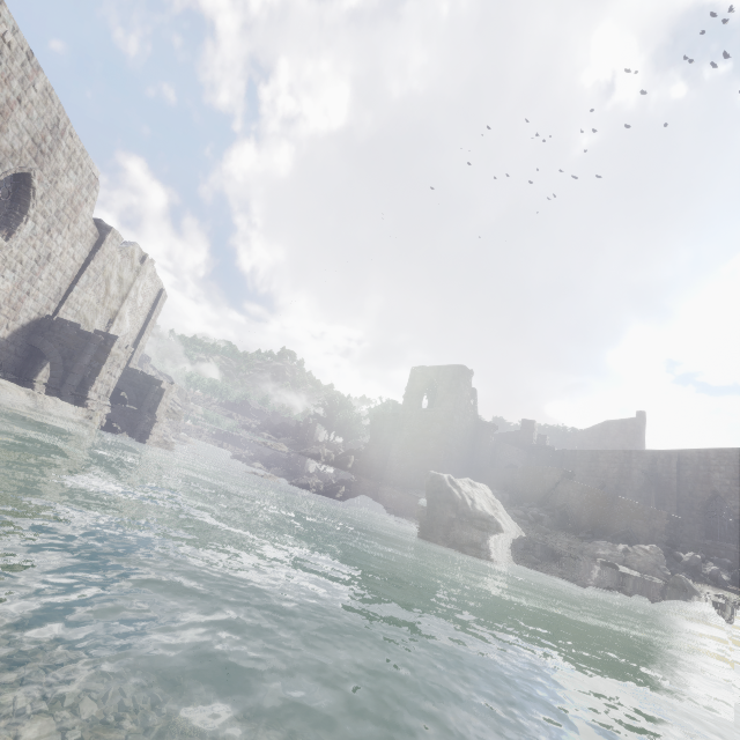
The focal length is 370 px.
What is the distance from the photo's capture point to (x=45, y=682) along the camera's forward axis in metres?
2.53

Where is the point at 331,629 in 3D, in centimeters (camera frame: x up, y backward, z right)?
(-382, -545, -57)

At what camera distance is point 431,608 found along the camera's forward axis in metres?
8.55

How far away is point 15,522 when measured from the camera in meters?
4.46

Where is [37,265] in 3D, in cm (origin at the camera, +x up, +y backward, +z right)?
(442, -1562, -1404)

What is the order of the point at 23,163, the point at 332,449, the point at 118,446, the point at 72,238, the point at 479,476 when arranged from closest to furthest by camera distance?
the point at 118,446, the point at 23,163, the point at 72,238, the point at 479,476, the point at 332,449

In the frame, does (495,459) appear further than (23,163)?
Yes

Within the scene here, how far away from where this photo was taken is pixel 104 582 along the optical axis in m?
4.10

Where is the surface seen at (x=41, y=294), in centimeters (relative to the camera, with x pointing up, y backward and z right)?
(335, -1639, -1457)

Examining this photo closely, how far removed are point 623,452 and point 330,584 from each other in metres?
30.3

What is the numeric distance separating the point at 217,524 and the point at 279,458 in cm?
2756

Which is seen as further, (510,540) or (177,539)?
(510,540)

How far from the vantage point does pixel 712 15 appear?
223ft

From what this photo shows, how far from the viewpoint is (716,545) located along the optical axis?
73.0ft

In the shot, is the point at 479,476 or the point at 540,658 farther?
the point at 479,476

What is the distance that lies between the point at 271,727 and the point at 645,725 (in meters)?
6.28

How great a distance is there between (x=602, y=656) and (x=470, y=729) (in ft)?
19.4

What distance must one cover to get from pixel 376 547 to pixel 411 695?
8.36m

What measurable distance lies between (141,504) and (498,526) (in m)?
11.7

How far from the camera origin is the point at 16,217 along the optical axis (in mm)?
14133

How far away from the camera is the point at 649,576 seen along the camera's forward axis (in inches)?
499

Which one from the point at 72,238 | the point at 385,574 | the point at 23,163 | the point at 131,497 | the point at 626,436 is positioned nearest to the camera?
the point at 131,497

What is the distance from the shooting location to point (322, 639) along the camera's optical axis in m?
5.00
